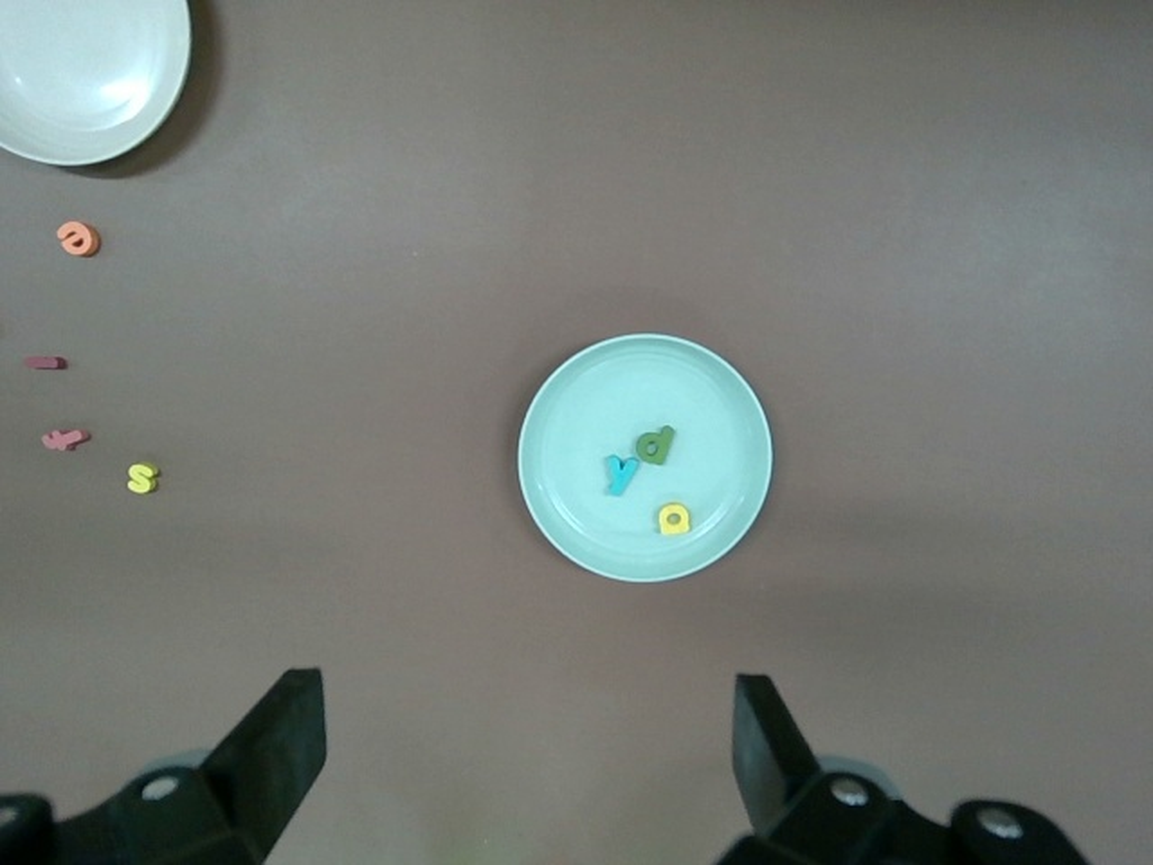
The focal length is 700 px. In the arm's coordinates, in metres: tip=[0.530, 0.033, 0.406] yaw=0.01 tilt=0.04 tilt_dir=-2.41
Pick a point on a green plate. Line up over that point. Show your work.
Green plate: pixel (561, 386)
Going straight down, the gripper lands at: (578, 437)
Offset right in the picture ~ -0.013 m
Offset up in the picture ~ 0.042 m
Picture right, in the arm's axes = (cos(yaw), sin(yaw)) = (cos(0.01), sin(0.01)) = (1.000, 0.010)
Picture up, in the arm's axes = (-sin(yaw), cos(yaw)) = (-0.010, 1.000)
Move = offset right * picture right + offset up * picture up = -0.013 * (1.000, 0.010) + 0.042 * (-0.010, 1.000) = (-0.013, 0.042) m
New position = tip + move = (0.530, 0.033) + (-0.013, 0.042) = (0.517, 0.075) m
Distance to move = sqrt((-0.013)**2 + 0.042**2) = 0.044 m
Lined up already (within 0.02 m)? 0.044 >= 0.02, so no
